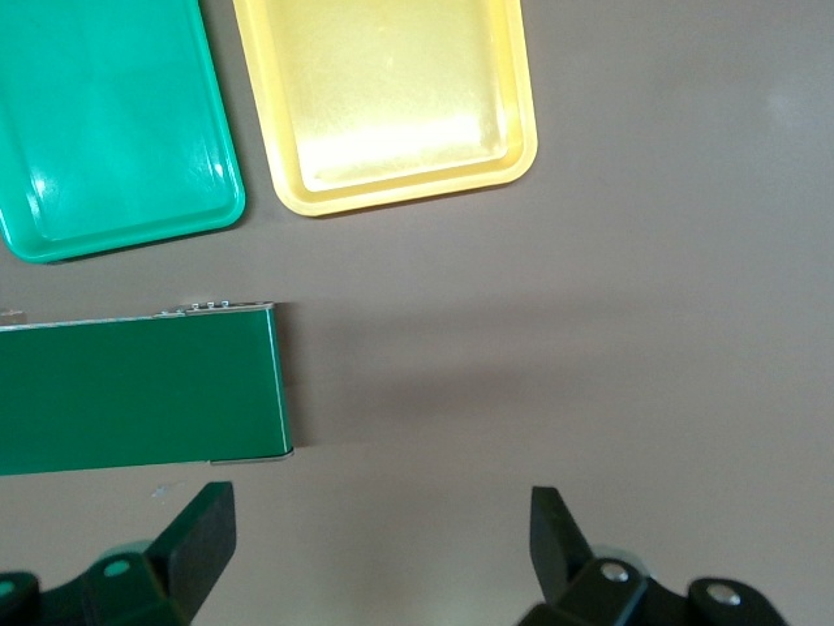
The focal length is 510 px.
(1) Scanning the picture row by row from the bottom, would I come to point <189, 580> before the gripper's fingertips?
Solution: Yes.
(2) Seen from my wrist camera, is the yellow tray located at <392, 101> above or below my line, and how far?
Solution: 0.234 metres up in the wrist view.
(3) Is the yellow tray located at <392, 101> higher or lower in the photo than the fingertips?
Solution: The yellow tray located at <392, 101> is higher in the photo.
